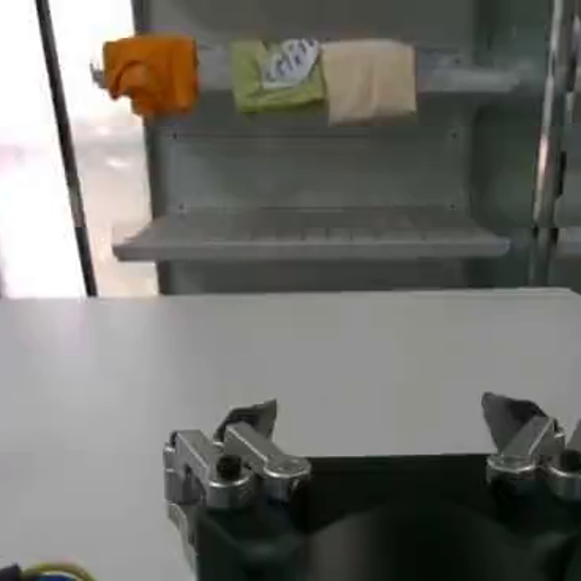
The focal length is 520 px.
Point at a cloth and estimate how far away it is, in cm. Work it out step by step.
Pixel: (149, 60)
Edges: (104, 78), (196, 72)
Span in pixels = √((196 - 104)² + (78 - 72)²) = 92 px
Physical span ≈ 18.8 cm
Depth = focal length × physical span / span in pixels = 520 × 18.8 / 92 = 106.3 cm
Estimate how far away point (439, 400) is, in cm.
42.3
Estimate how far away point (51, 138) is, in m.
1.663
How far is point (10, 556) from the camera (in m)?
0.270
